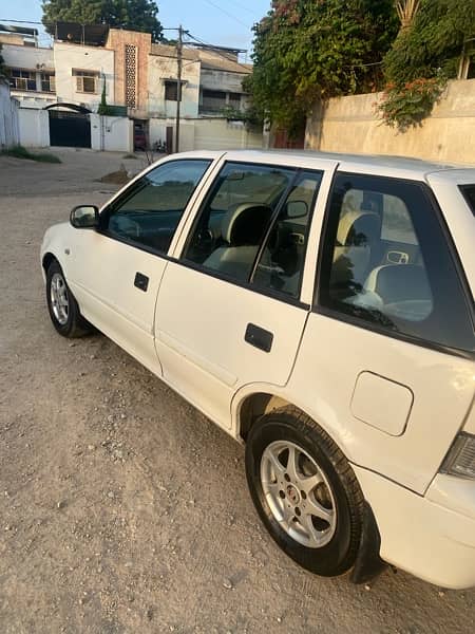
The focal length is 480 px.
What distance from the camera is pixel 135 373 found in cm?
362

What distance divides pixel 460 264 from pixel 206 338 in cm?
122

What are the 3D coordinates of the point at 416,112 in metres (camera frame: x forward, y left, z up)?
(9.79, -3.62, 4.13)

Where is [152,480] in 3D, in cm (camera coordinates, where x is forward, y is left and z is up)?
(257, 45, -87)

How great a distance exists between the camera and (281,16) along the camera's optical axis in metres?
12.3

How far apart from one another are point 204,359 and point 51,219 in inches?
326

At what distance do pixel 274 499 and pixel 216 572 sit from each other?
0.40 m

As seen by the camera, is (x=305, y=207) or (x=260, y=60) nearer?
(x=305, y=207)

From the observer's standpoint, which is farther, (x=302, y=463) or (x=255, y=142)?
(x=255, y=142)

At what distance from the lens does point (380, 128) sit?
11.0 metres

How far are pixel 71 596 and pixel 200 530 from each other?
24.0 inches

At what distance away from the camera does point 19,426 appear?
9.64 ft

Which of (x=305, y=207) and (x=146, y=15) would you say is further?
(x=146, y=15)

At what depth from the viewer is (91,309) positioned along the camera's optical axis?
11.5ft

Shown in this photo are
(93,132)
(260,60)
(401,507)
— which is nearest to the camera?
(401,507)

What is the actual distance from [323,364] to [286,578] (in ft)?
3.23

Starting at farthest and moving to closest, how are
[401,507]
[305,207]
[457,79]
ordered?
[457,79], [305,207], [401,507]

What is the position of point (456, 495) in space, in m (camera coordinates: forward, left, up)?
(1.49, -0.67, -0.55)

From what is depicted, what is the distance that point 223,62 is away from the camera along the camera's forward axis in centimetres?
5388

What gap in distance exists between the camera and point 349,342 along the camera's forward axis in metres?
1.73

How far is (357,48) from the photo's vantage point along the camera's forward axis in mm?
11328

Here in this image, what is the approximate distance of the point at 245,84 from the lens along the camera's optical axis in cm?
1562

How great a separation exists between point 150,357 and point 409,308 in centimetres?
171
